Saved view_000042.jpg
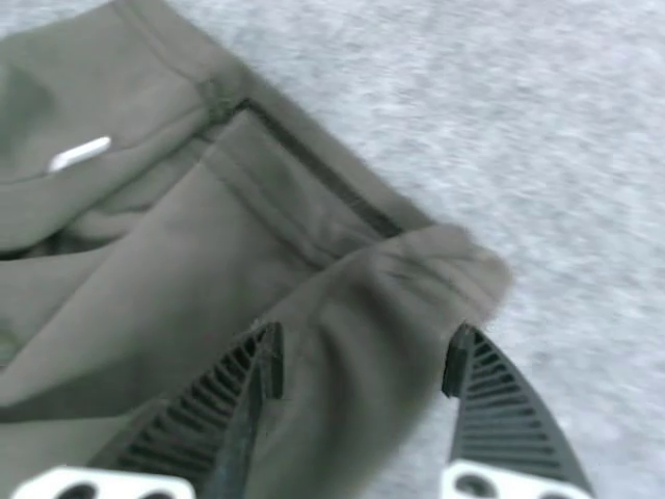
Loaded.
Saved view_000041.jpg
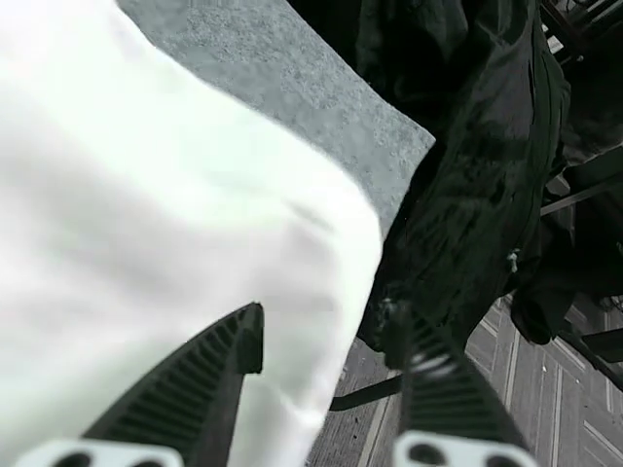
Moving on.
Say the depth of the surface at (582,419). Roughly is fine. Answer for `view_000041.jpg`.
1246 mm
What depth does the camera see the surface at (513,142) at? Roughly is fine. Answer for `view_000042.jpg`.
198 mm
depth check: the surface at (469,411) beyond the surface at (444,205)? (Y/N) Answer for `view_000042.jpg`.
N
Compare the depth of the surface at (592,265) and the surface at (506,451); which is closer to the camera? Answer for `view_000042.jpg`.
the surface at (506,451)
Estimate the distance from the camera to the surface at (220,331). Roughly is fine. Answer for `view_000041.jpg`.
110 mm
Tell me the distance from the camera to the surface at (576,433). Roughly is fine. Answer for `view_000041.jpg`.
1210 mm
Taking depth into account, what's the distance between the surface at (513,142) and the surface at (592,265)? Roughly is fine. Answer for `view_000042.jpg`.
58 mm
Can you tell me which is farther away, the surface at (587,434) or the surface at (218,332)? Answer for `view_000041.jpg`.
the surface at (587,434)
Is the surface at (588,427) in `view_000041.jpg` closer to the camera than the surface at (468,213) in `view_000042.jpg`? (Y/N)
N
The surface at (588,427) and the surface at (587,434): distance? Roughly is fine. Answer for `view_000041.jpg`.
20 mm
